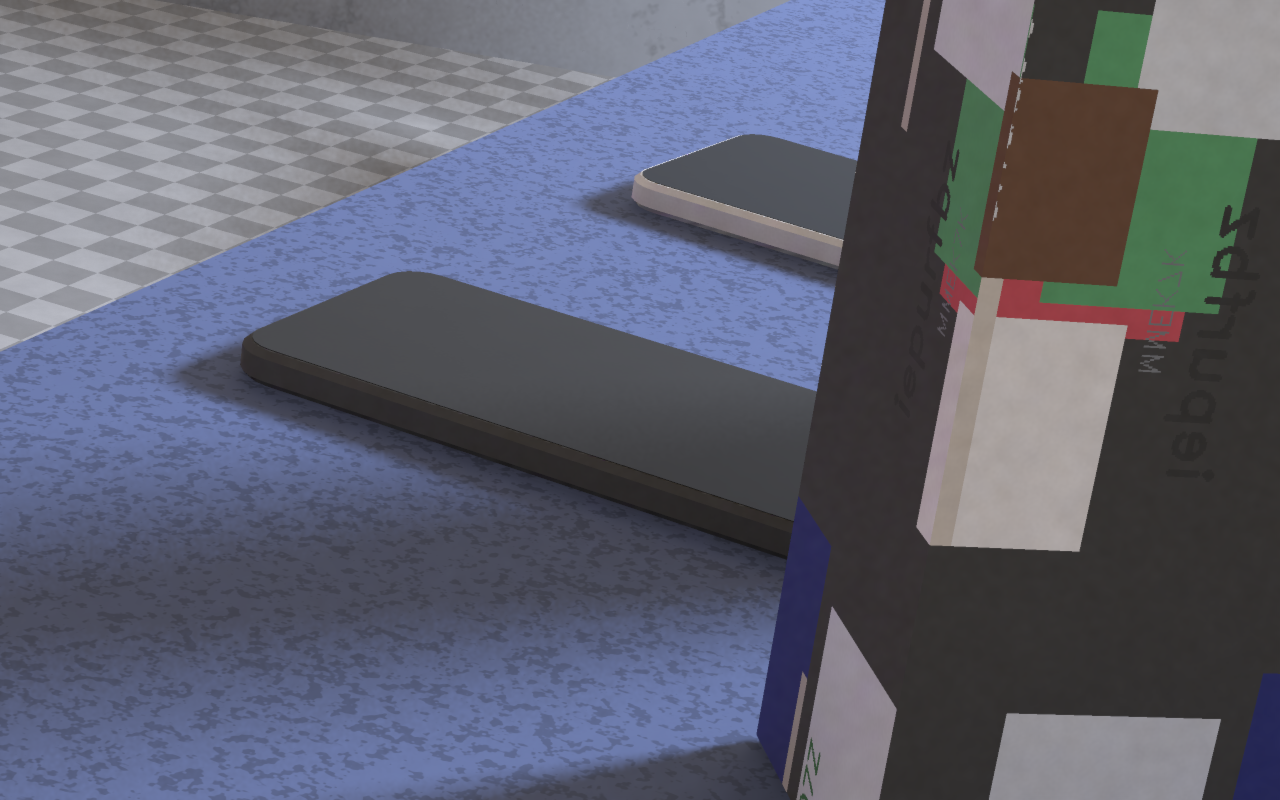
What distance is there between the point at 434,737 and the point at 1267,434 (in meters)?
0.148

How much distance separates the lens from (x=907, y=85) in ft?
1.480

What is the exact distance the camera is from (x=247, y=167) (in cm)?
306.3

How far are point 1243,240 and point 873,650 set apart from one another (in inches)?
3.34

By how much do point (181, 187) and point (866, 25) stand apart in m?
2.011

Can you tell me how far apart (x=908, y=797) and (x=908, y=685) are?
19mm

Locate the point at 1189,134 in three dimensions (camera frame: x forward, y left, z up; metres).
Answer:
(0.415, -0.077, 0.037)

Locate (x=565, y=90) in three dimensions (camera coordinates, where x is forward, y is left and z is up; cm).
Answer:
(353.4, 8.9, 37.1)

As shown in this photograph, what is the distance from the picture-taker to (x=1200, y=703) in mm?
452

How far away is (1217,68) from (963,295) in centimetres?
4.8

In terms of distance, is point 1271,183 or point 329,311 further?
point 329,311

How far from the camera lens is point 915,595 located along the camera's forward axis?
436mm

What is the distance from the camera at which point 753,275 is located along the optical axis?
751 mm

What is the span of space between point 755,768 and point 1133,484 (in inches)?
3.83

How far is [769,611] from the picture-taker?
1.836 ft

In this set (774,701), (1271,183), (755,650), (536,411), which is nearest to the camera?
(1271,183)

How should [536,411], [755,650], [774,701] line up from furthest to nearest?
[536,411] → [755,650] → [774,701]

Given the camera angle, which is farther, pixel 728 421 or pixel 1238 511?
pixel 728 421

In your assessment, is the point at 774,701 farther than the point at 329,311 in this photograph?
No

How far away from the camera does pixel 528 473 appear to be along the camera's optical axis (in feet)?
1.989

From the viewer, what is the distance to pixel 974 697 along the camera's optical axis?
0.443m

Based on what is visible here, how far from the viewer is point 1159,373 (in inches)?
16.88

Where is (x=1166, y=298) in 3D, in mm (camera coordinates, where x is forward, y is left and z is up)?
(424, -76, 15)
